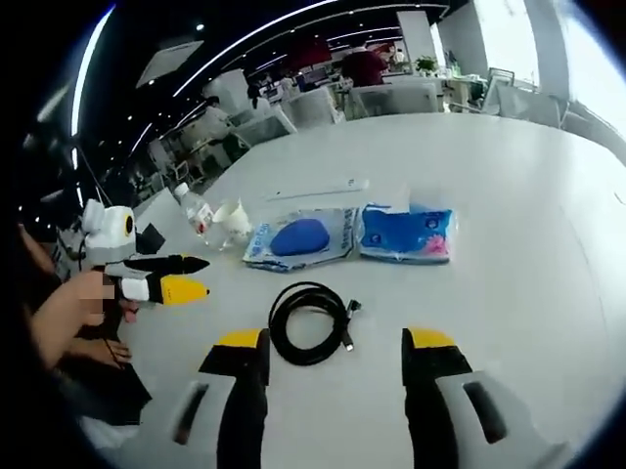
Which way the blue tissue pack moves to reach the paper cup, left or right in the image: left.
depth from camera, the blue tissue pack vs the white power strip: closer
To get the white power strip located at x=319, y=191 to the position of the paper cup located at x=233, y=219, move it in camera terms 6.7 inches left, 3.0 inches down and 4.3 inches back.
